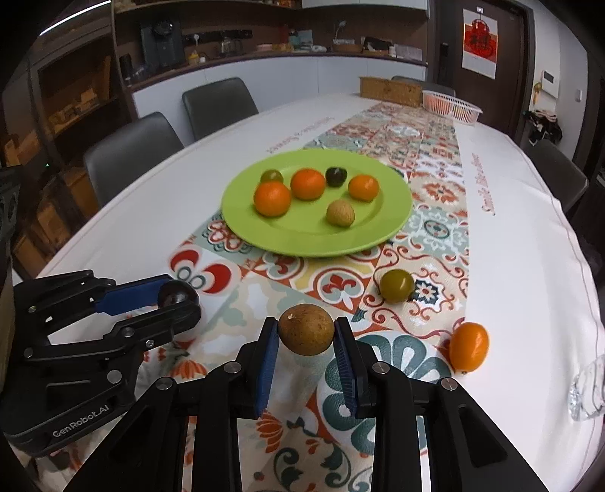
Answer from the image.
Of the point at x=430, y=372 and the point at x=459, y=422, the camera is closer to the point at x=459, y=422.
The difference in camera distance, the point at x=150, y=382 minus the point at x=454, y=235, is -0.088 metres.
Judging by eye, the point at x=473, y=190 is 0.291 metres from the camera.
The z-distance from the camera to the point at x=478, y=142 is 0.473 metres.
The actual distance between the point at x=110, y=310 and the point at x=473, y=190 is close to 0.456 metres.
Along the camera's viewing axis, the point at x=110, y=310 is 0.106 metres out.
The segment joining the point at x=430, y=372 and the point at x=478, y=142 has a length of 0.678 metres.
